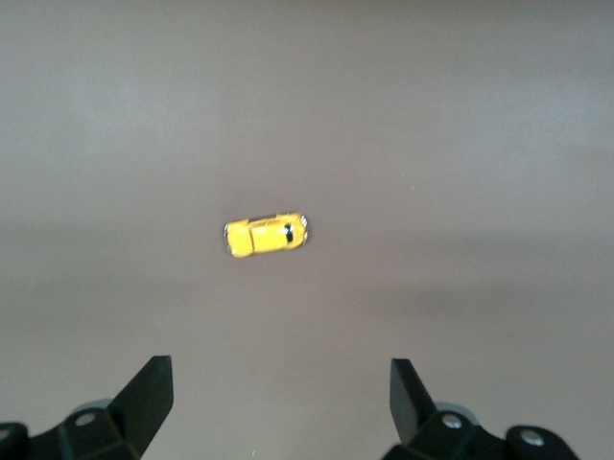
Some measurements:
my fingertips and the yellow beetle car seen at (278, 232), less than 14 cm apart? Nope
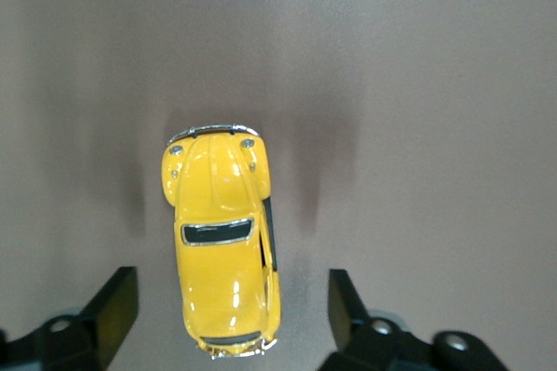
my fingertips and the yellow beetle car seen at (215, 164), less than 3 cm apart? Nope
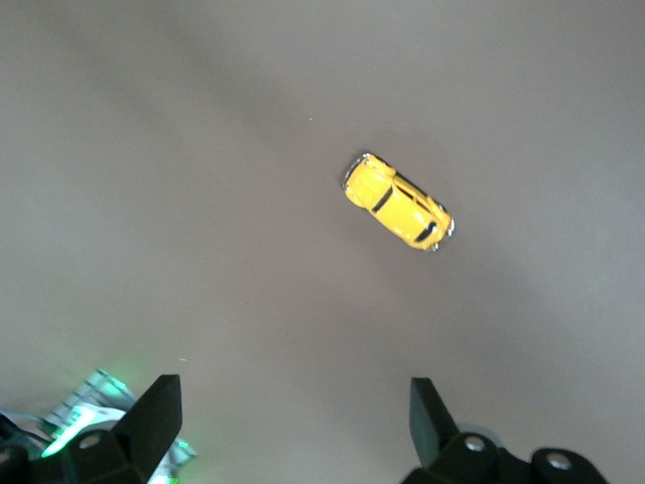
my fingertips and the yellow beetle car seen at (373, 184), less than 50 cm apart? Yep
